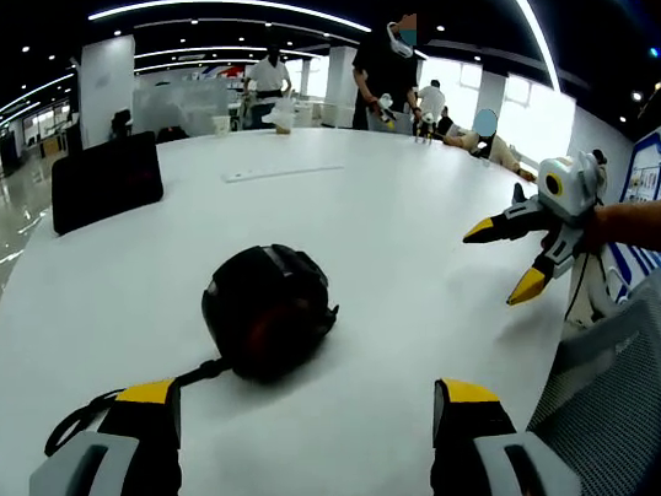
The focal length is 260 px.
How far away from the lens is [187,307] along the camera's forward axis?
0.22 meters

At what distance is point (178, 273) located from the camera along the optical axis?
0.26 m

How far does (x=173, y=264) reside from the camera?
26.6cm

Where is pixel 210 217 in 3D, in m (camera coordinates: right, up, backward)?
(-0.181, 0.048, -0.363)

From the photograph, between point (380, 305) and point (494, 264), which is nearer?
point (380, 305)

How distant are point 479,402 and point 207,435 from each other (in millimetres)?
167

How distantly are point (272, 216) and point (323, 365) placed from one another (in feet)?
0.83

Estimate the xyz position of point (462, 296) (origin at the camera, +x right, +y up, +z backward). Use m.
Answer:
(0.163, -0.057, -0.287)

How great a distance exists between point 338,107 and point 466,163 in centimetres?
500.2

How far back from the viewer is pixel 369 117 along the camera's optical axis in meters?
1.45

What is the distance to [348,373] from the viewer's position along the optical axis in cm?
19.1

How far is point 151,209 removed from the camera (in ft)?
1.21

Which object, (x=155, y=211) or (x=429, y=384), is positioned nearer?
(x=429, y=384)

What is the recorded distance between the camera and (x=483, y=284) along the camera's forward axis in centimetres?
31.4

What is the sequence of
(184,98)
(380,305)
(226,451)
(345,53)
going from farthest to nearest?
(345,53) → (184,98) → (380,305) → (226,451)

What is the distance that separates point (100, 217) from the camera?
1.042 feet

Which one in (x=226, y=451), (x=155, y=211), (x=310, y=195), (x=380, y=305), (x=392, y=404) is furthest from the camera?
(x=310, y=195)

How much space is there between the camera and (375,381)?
7.39 inches

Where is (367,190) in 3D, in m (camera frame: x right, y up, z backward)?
(0.079, 0.120, -0.535)

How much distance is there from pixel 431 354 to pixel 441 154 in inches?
49.53

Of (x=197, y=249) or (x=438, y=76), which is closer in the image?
(x=197, y=249)

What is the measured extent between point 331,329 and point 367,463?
0.403 feet

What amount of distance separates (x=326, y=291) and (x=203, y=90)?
3.807 ft
